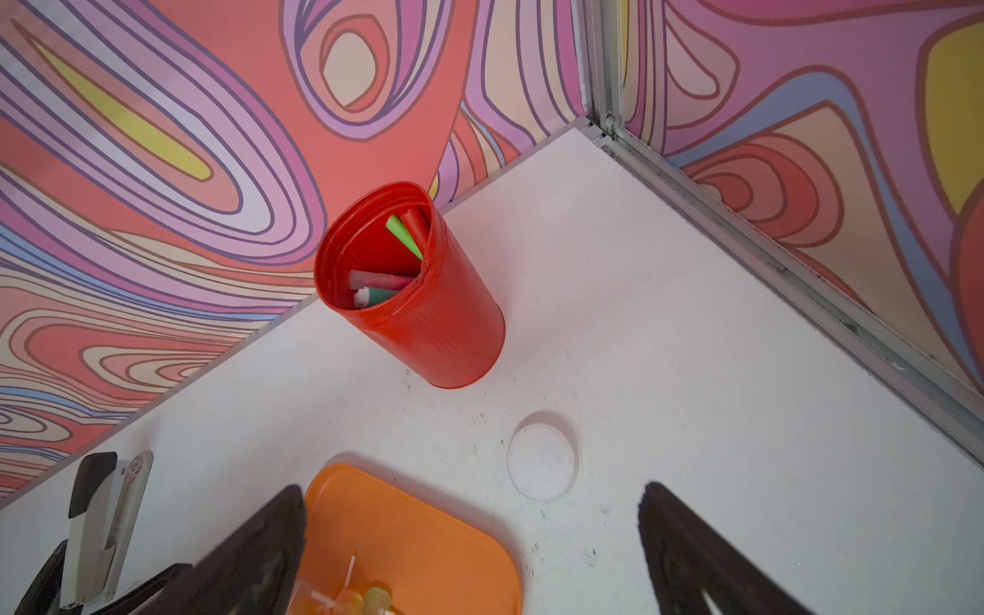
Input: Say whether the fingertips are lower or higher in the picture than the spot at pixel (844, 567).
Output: In the picture, the fingertips appear higher than the spot at pixel (844, 567).
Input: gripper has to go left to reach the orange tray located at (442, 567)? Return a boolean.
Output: True
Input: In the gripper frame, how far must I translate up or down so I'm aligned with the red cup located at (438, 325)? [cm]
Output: Go 3.9cm down.
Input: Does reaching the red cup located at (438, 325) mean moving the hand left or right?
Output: Left, judging by the image.
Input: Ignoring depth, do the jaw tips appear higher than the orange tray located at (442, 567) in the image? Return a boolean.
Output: True.
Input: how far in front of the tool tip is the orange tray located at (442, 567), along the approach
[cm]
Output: That'd be 9.5cm.
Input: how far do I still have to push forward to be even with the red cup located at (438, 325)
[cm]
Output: About 16.2cm along the axis.
